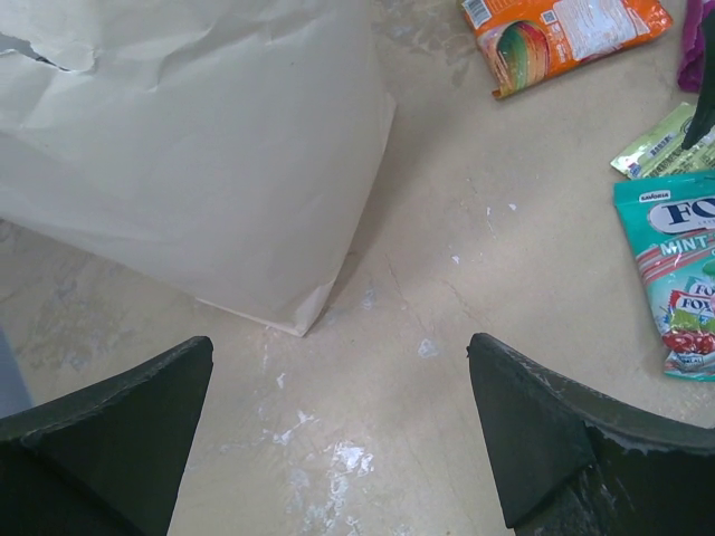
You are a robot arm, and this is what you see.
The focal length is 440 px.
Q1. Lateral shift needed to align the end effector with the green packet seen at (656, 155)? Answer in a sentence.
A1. It's 266 mm right.

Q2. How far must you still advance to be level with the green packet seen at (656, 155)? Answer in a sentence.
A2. The green packet seen at (656, 155) is 245 mm ahead.

